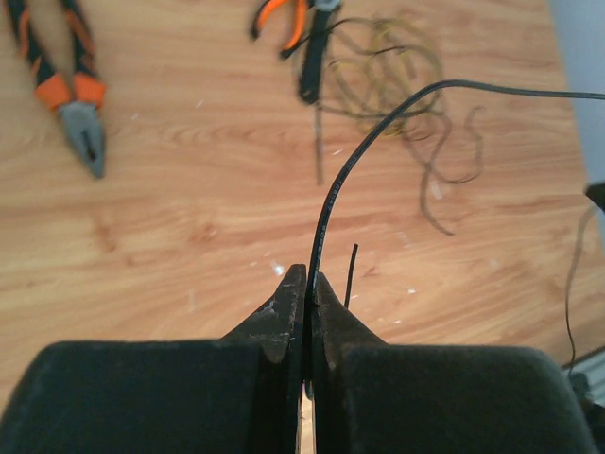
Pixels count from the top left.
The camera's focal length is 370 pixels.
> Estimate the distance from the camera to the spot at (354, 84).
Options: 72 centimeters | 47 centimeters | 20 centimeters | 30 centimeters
47 centimeters
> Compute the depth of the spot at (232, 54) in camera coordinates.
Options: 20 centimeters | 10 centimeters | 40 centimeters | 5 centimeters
40 centimeters
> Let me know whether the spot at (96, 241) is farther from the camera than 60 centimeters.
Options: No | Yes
No
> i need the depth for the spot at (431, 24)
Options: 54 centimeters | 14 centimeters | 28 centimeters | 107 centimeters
54 centimeters
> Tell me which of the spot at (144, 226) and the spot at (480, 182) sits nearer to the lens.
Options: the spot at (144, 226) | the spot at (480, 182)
the spot at (144, 226)
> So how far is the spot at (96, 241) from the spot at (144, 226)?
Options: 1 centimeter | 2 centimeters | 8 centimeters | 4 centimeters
4 centimeters
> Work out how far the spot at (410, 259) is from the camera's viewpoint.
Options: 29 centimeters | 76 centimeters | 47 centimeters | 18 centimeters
47 centimeters
